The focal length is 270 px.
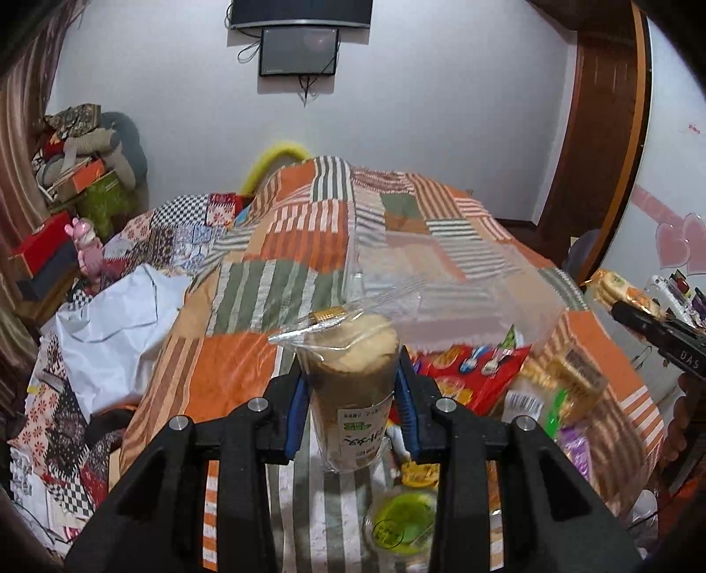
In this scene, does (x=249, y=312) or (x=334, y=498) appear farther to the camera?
(x=249, y=312)

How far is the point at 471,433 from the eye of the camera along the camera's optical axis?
6.2cm

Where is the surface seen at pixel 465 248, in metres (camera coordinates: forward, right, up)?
(0.563, 0.247, 0.081)

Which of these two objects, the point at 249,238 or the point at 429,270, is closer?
the point at 429,270

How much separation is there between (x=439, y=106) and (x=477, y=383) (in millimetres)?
1699

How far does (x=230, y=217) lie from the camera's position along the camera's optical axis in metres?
0.874

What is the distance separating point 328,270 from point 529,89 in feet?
6.928

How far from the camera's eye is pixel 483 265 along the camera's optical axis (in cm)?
49.1

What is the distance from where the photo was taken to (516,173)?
68.35 inches

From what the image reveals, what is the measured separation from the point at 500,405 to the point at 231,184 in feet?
5.346

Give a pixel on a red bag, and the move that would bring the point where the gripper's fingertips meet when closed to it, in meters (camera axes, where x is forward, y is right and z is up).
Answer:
[467,375], offset (0.070, 0.093, -0.040)

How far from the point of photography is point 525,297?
14.48 inches

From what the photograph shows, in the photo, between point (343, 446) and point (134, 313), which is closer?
point (343, 446)

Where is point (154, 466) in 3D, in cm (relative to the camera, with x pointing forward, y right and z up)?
(4.5, -5.4, -4.9)

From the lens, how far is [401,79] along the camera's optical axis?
47.30 inches

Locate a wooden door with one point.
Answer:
[591,154]

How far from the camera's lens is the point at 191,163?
1.243 meters

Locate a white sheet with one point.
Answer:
[114,330]

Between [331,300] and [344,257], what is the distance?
0.469ft

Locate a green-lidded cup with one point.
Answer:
[399, 524]

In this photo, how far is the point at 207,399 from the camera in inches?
9.48
